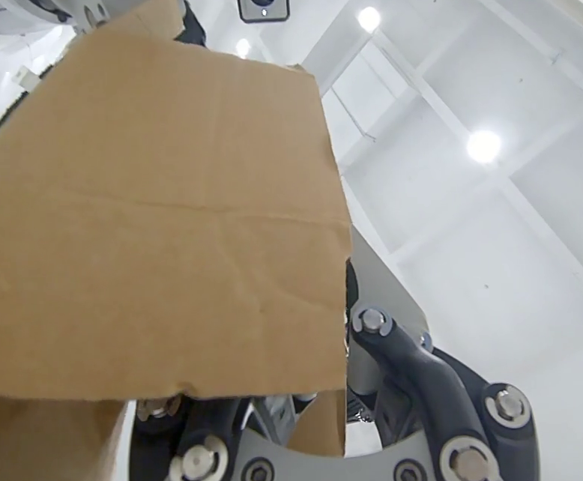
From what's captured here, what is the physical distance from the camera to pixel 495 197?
4.562 m

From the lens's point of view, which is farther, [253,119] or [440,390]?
[253,119]

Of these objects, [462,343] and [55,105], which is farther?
[462,343]

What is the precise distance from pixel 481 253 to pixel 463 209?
656 mm

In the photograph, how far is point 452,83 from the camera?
16.104ft

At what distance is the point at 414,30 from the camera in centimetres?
517.3

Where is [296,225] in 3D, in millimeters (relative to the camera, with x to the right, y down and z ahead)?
(1, -3, 81)

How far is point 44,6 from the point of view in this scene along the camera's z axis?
197mm

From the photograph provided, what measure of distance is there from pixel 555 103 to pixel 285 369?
5613mm

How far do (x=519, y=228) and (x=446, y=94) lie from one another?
2.211m

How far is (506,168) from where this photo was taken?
451.4 cm

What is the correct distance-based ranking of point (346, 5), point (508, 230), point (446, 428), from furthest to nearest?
point (346, 5), point (508, 230), point (446, 428)

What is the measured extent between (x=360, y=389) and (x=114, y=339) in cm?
6.1

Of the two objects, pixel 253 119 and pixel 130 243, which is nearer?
pixel 130 243

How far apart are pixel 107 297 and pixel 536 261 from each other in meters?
5.263

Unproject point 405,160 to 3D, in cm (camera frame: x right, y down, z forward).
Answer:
(174.4, -121.9, 530.1)

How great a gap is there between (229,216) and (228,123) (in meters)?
0.029

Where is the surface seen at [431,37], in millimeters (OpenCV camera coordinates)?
(2081, -3058, 5017)

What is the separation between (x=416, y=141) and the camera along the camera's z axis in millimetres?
5199

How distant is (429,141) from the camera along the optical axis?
507.9cm

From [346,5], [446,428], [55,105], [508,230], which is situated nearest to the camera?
[446,428]

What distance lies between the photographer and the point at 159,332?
0.218 ft

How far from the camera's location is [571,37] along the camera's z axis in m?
3.963
